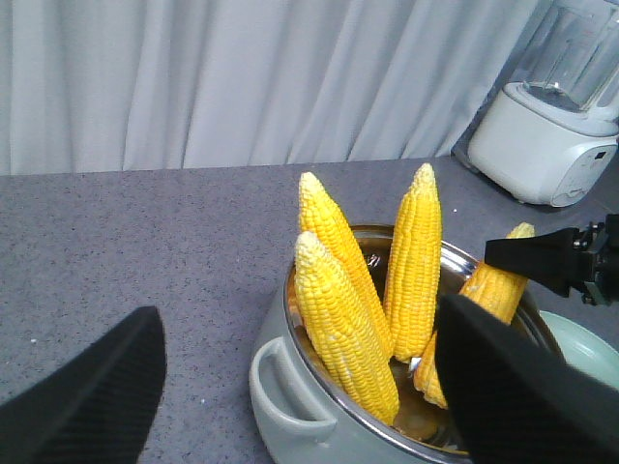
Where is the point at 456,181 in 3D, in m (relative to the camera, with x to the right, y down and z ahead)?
(0.305, -0.058, 0.929)

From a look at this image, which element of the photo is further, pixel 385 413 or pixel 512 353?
pixel 385 413

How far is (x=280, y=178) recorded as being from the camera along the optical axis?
77.0 cm

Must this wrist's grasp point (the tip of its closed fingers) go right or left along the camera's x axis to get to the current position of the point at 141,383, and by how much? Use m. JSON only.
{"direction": "left", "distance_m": 0.032}

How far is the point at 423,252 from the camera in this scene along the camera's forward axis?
43.7 centimetres

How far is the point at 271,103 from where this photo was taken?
28.85 inches

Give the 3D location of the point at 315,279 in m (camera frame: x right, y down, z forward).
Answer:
(0.012, 0.046, 0.320)

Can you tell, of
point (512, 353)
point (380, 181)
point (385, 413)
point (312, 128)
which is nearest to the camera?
point (512, 353)

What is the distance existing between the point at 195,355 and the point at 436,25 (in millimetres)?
627

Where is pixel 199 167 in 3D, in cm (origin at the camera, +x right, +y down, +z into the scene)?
(-14.9, -6.6, 73.1)

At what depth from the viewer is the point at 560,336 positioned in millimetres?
612

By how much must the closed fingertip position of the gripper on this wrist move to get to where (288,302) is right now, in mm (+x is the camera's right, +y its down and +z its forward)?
(-7, 38, 242)

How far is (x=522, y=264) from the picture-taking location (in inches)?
15.95

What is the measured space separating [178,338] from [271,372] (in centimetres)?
16.1

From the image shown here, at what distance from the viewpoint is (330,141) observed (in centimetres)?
84.4

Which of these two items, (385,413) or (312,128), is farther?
(312,128)

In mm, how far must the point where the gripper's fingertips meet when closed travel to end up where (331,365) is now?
238

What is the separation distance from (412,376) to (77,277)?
34.8 cm

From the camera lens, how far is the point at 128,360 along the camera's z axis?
0.093 metres

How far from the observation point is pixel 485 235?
796 millimetres

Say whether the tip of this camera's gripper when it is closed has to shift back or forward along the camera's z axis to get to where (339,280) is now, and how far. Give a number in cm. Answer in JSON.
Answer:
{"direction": "forward", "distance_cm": 20.7}

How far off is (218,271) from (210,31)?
0.993 ft

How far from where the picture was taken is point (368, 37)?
2.413ft

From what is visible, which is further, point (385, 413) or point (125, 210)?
point (125, 210)

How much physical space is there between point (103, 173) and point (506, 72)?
0.740 m

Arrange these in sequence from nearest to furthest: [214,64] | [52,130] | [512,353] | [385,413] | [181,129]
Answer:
[512,353], [385,413], [52,130], [214,64], [181,129]

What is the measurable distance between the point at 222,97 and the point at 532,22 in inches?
22.89
